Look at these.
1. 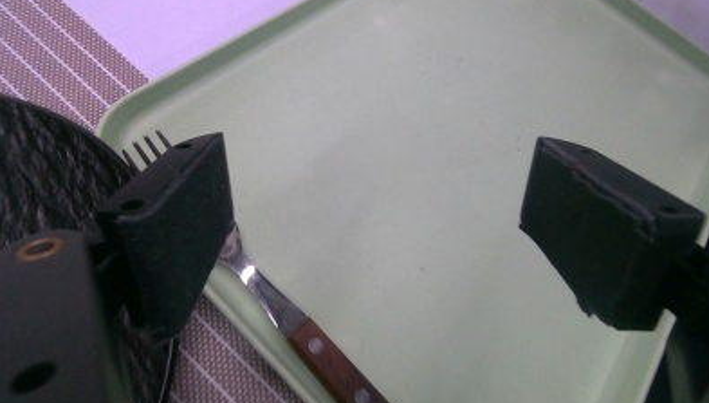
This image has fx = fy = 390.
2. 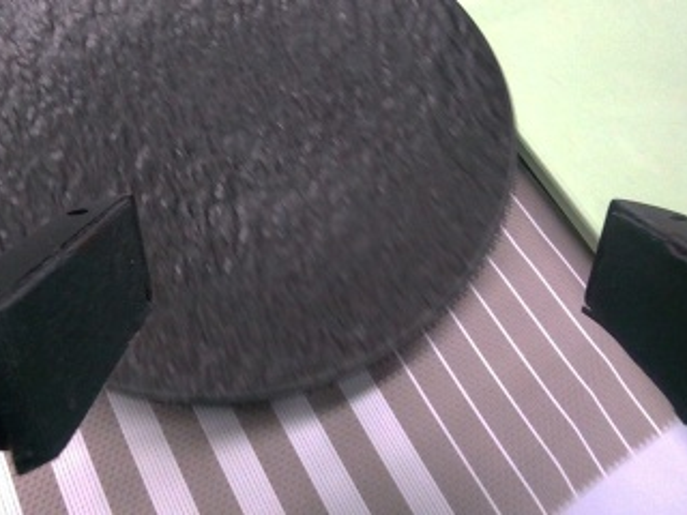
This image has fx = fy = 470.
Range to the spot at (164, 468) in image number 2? The z-distance from the camera to the spot at (164, 468) in image number 2 is 141 mm.
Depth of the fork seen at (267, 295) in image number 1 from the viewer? The camera sees the fork seen at (267, 295) in image number 1 at a depth of 168 mm.
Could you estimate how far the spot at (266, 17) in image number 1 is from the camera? The spot at (266, 17) in image number 1 is at a depth of 241 mm.
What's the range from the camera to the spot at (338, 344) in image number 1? The estimated depth of the spot at (338, 344) in image number 1 from the camera is 167 mm.
